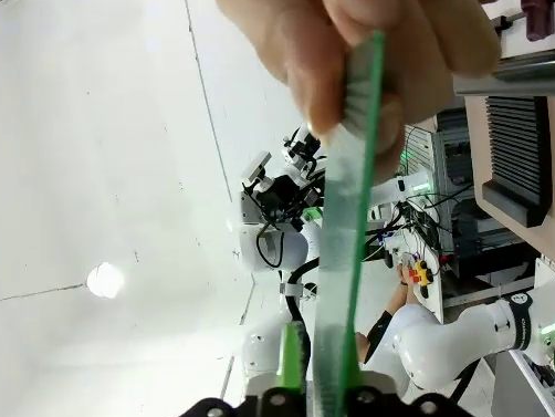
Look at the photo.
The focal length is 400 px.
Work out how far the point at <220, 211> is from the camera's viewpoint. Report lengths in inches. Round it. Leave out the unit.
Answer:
190
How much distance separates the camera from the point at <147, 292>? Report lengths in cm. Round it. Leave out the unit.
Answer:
516
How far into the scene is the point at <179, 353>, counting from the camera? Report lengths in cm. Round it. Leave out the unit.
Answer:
383
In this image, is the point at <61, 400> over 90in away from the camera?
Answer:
Yes.
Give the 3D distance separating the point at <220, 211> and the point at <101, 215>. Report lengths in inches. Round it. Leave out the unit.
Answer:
61
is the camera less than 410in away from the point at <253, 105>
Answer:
Yes.
